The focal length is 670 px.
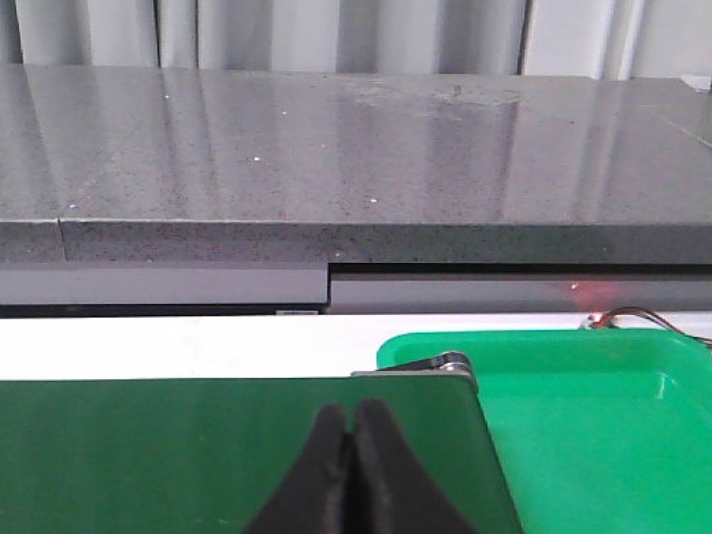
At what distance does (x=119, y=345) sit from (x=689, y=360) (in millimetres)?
450

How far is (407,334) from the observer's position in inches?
21.03

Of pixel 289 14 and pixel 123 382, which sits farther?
pixel 289 14

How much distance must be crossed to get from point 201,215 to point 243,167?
0.418ft

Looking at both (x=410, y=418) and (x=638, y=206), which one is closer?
(x=410, y=418)

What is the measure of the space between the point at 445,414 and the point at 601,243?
0.926 feet

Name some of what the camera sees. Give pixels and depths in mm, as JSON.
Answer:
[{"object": "green tray", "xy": [630, 467], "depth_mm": 450}, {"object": "belt", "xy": [121, 479], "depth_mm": 337}]

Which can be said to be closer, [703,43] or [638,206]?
[638,206]

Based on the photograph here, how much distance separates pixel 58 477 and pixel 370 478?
302 mm

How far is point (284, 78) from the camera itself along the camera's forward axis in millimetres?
1049

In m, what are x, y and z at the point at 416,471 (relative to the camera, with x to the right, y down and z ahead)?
(0.008, 0.027, 0.088)

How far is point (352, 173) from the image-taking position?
0.68 meters

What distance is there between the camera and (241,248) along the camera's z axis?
574mm

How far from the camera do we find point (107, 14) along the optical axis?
1.04 m

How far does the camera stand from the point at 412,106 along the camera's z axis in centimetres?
93.0

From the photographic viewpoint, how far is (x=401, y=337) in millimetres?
530

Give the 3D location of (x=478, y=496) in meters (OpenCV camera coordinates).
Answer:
(0.061, 0.114, 0.337)

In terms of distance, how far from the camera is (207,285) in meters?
0.59
